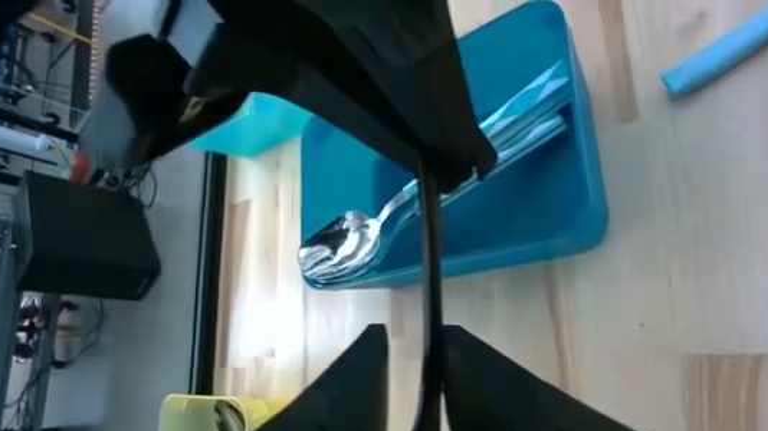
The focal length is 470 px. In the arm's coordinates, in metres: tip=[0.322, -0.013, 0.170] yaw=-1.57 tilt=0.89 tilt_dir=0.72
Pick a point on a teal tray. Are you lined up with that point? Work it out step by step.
Teal tray: at (529, 217)
Where the gripper would land, going straight down: (609, 371)
Error right in the image ≈ -0.032 m
Error up in the image ≈ 0.092 m
Image right, in the arm's axes = (cos(yaw), sin(yaw)) = (cos(-1.57), sin(-1.57)) = (0.001, -1.000)
Image up, in the arm's axes = (-sin(yaw), cos(yaw)) = (1.000, 0.001)
Move = error right · image right + error up · image up = -0.032 · (0.001, -1.000) + 0.092 · (1.000, 0.001) = (0.092, 0.032) m
Goal = tip + move = (0.322, -0.013) + (0.092, 0.032) = (0.414, 0.019) m
Length of the move = √(0.092² + 0.032²) = 0.097 m
Lined up (within 0.02 m)? 0.097 ≥ 0.02, so no
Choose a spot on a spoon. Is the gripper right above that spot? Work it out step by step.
Spoon: at (344, 250)
Where the gripper would land, going straight down: (609, 371)
Error right in the image ≈ -0.127 m
Error up in the image ≈ 0.075 m
Image right, in the arm's axes = (cos(yaw), sin(yaw)) = (cos(-1.57), sin(-1.57)) = (0.001, -1.000)
Image up, in the arm's axes = (-sin(yaw), cos(yaw)) = (1.000, 0.001)
Move = error right · image right + error up · image up = -0.127 · (0.001, -1.000) + 0.075 · (1.000, 0.001) = (0.075, 0.127) m
Goal = tip + move = (0.322, -0.013) + (0.075, 0.127) = (0.397, 0.114) m
Length of the move = √(0.075² + 0.127²) = 0.147 m
Lined up (within 0.02 m)? 0.147 ≥ 0.02, so no
